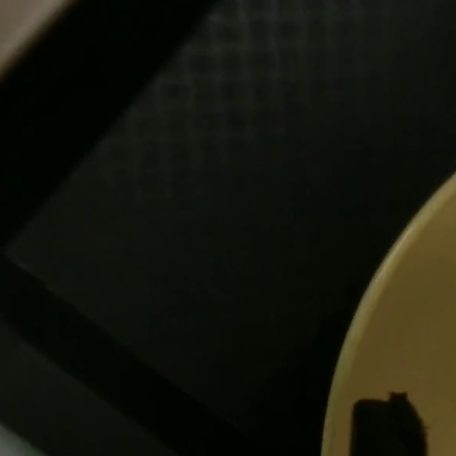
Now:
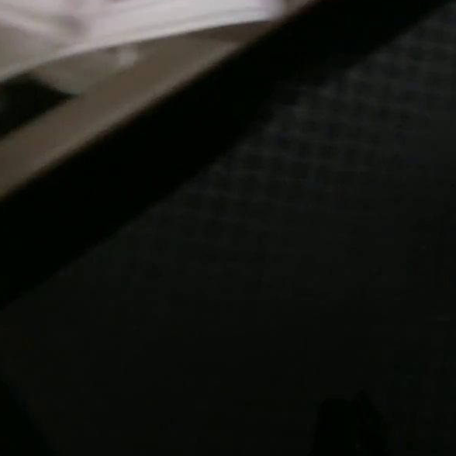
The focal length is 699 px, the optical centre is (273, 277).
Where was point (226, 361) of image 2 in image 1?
[229, 269]
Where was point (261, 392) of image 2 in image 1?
[282, 293]
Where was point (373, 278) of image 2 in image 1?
[384, 112]
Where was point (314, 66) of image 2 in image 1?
out of view
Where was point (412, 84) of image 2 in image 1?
out of view
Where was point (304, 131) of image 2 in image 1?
out of view
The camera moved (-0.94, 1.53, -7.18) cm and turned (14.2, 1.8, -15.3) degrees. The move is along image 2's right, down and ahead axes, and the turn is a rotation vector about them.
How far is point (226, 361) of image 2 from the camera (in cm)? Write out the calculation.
Same point in image 1: (229, 269)
Lens distortion: small
With the camera's turn undone = (229, 269) rotated by (-14.2, -1.8, 15.3) degrees = (186, 429)
Parallax in y = 429 - 361 = 68 px
Pixels from centre = 429 - 277 = 152 px
Depth = (focal length * move down - pixels from centre * move ahead) / parallax = (699 * 1.53 - 152 * (-7.18)) / 68 = (1069.47 - (-1091.36)) / 68 = 2160.83 / 68 = 31.8 cm
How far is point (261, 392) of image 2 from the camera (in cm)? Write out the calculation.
Same point in image 1: (282, 293)
Lens distortion: small
With the camera's turn undone = (282, 293) rotated by (-14.2, -1.8, 15.3) degrees = (232, 468)
Parallax in y = 468 - 392 = 76 px
Pixels from centre = 468 - 277 = 191 px
Depth = (focal length * move down - pixels from centre * move ahead) / parallax = (699 * 1.53 - 191 * (-7.18)) / 76 = (1069.47 - (-1371.38)) / 76 = 2440.85 / 76 = 32.1 cm
